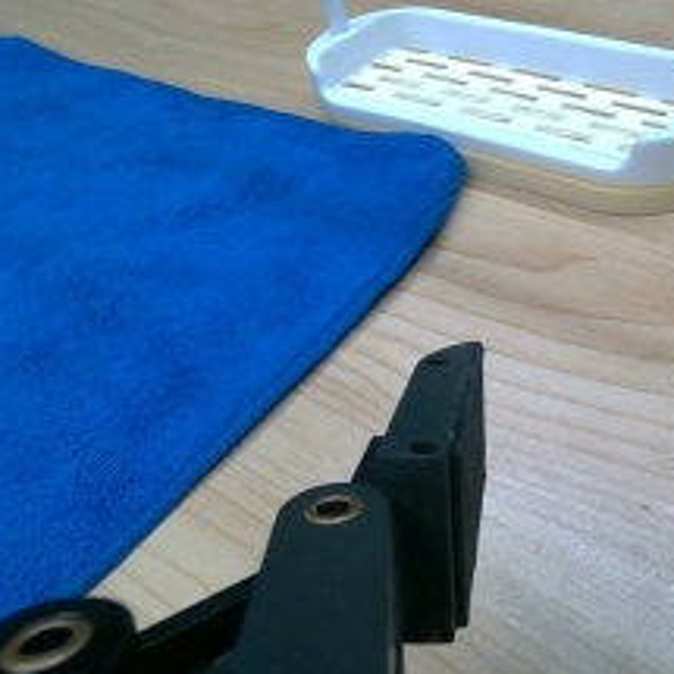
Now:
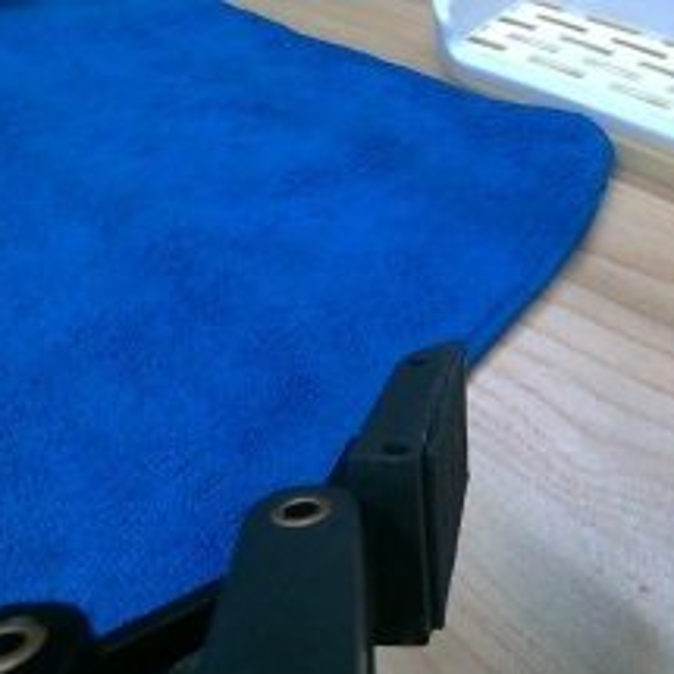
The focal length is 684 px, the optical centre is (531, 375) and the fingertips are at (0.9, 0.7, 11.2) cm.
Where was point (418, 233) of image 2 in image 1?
[293, 247]
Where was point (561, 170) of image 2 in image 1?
[412, 182]
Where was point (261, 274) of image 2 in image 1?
[155, 292]
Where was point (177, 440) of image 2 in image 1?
[76, 430]
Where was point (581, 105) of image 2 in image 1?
[436, 128]
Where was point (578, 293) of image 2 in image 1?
[428, 281]
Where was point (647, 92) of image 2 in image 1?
[493, 112]
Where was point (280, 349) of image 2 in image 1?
[166, 349]
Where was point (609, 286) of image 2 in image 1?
[456, 273]
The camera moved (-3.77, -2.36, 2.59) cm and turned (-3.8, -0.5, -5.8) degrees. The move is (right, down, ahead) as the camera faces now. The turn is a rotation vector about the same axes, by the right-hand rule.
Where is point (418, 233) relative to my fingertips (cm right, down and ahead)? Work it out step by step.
In image 1: (293, 247)
Lens distortion: small
Without the rotation = (293, 247) rotated by (3.8, 0.5, 5.8) degrees = (313, 176)
Shift in x = 313 - 418 = -105 px
Pixels from centre = 313 - 531 = -218 px
Depth = (focal length * move right - pixels from centre * move ahead) / shift = (684 * (-3.77) - (-218) * 2.59) / (-105) = (-2578.68 - (-564.62)) / (-105) = -2014.06 / (-105) = 19.2 cm
Right of the camera = (x - centre x) * depth / focal length = (418 - 531) * 19.2 / 684 = -3.2 cm
Down from the camera = (y - centre y) * depth / focal length = (233 - 375) * 19.2 / 684 = -4.0 cm
From the fingertips = (right, down, depth) - fingertips = (-3.2, -4.0, 19.2) - (0.9, 0.7, 11.2) = (-4.1, -4.7, 8.0) cm
Between the fingers? no
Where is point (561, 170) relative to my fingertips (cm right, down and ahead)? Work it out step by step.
In image 1: (412, 182)
Lens distortion: small
Without the rotation = (412, 182) rotated by (3.8, 0.5, 5.8) degrees = (438, 121)
Shift in x = 438 - 561 = -123 px
Pixels from centre = 438 - 531 = -93 px
Depth = (focal length * move right - pixels from centre * move ahead) / shift = (684 * (-3.77) - (-93) * 2.59) / (-123) = (-2578.68 - (-240.87)) / (-123) = -2337.81 / (-123) = 19.0 cm
Right of the camera = (x - centre x) * depth / focal length = (561 - 531) * 19.0 / 684 = 0.8 cm
Down from the camera = (y - centre y) * depth / focal length = (170 - 375) * 19.0 / 684 = -5.7 cm
From the fingertips = (right, down, depth) - fingertips = (0.8, -5.7, 19.0) - (0.9, 0.7, 11.2) = (-0.1, -6.4, 7.8) cm
Between the fingers? no
